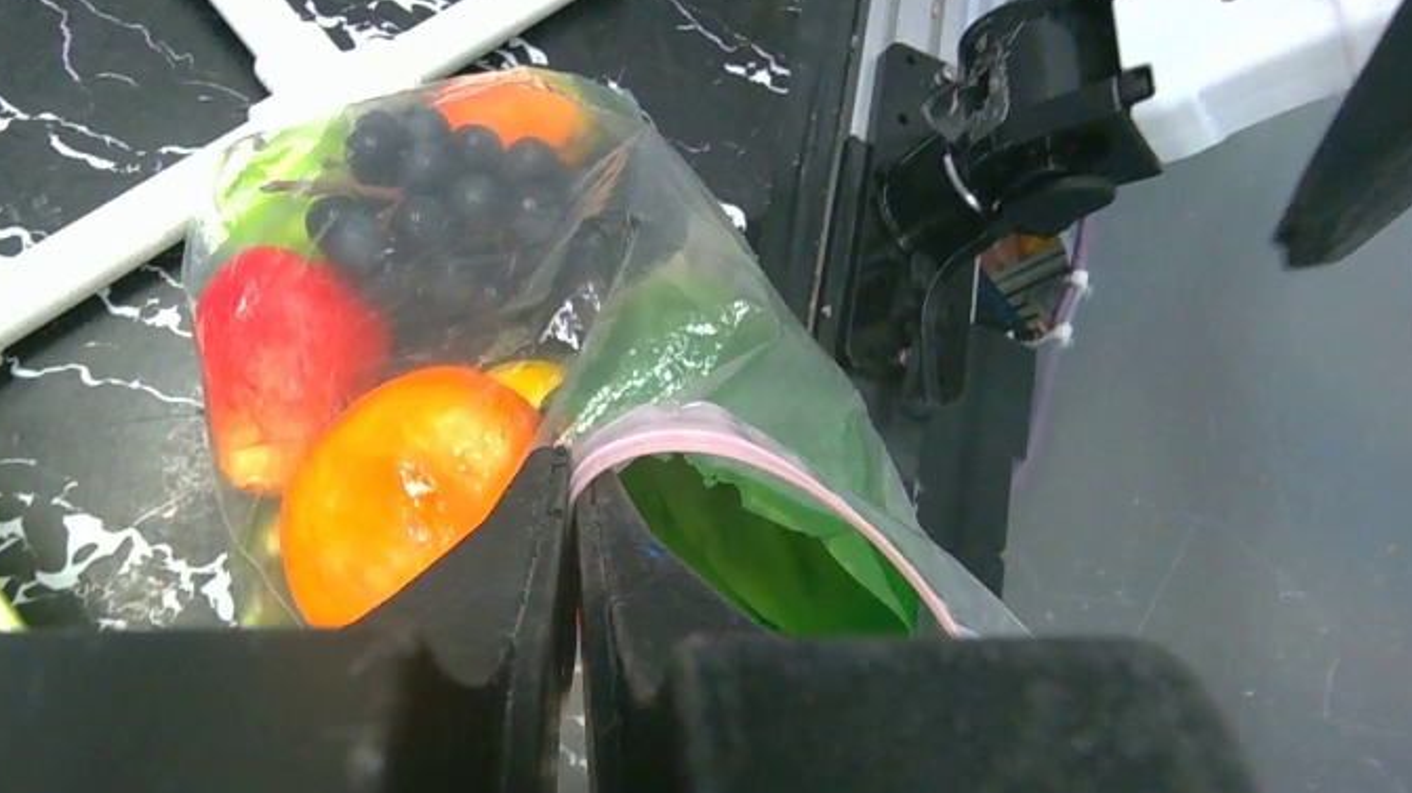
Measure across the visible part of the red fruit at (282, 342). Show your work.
True span ≈ 5.9 cm
Endpoints: (210, 424), (340, 278)
Span in pixels = √((340 - 210)² + (424 - 278)²) = 195 px
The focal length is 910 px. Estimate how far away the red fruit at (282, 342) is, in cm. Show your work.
Distance from the camera = focal length × true span / span in pixels = 910 × 5.9 / 195 = 27.5 cm
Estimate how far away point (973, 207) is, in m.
0.410
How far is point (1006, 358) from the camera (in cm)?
48.2
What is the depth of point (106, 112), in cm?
37.4
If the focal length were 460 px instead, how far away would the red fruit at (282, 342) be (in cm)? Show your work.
Distance from the camera = focal length × true span / span in pixels = 460 × 5.9 / 195 = 13.9 cm
